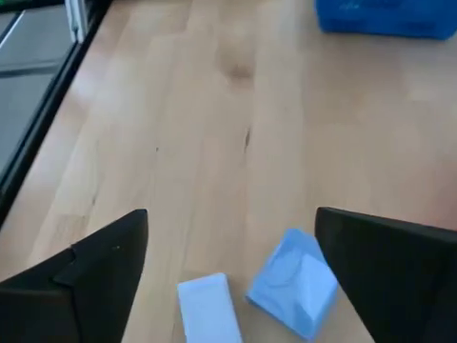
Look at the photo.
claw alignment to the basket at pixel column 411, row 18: right: 7.4 inches / up: 3.5 inches
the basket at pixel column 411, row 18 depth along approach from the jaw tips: 9.2 inches
